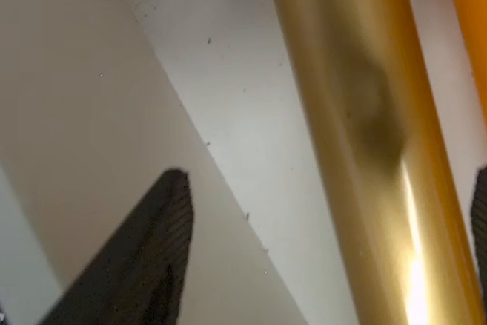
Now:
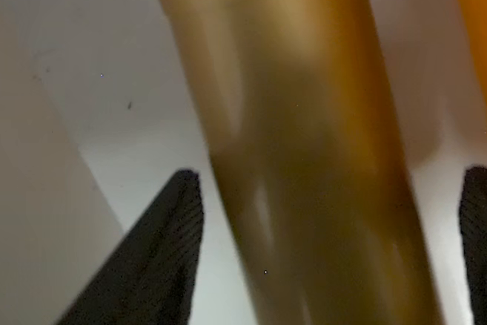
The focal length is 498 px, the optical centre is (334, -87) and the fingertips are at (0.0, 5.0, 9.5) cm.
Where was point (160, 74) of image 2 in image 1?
[231, 16]
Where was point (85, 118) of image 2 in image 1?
[173, 51]
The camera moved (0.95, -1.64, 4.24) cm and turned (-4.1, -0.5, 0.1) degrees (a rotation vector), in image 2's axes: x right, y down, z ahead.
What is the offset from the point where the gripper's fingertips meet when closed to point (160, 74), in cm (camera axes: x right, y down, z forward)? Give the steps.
Match in image 1: (231, 16)
Lens distortion: small
With the camera's turn undone = (231, 16) rotated by (4.1, 0.5, -0.1) degrees = (237, -21)
Shift in y = -21 − 74 = -95 px
Pixels from centre = -21 − (-87) = 66 px
Depth = (focal length × move down − pixels from centre × move ahead) ÷ shift = (498 × (-1.64) − 66 × 4.24) ÷ (-95) = (-816.72 − 279.84) ÷ (-95) = -1096.56 ÷ (-95) = 11.5 cm
Right of the camera ≈ -4.1 cm
Down from the camera ≈ 3.5 cm
From the fingertips = (right, down, depth) − fingertips = (-4.1, 3.5, 11.5) − (0.0, 5.0, 9.5) = (-4.1, -1.5, 2.0) cm
Between the fingers? no
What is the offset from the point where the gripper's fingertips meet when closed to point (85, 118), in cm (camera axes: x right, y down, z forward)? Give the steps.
Match in image 1: (173, 51)
Lens distortion: small
With the camera's turn undone = (173, 51) rotated by (4.1, 0.5, -0.1) degrees = (181, 13)
Shift in y = 13 − 118 = -105 px
Pixels from centre = 13 − (-87) = 100 px
Depth = (focal length × move down − pixels from centre × move ahead) ÷ shift = (498 × (-1.64) − 100 × 4.24) ÷ (-105) = (-816.72 − 424) ÷ (-105) = -1240.72 ÷ (-105) = 11.8 cm
Right of the camera ≈ -5.9 cm
Down from the camera ≈ 4.5 cm
From the fingertips = (right, down, depth) − fingertips = (-5.9, 4.5, 11.8) − (0.0, 5.0, 9.5) = (-5.9, -0.5, 2.3) cm
Between the fingers? no
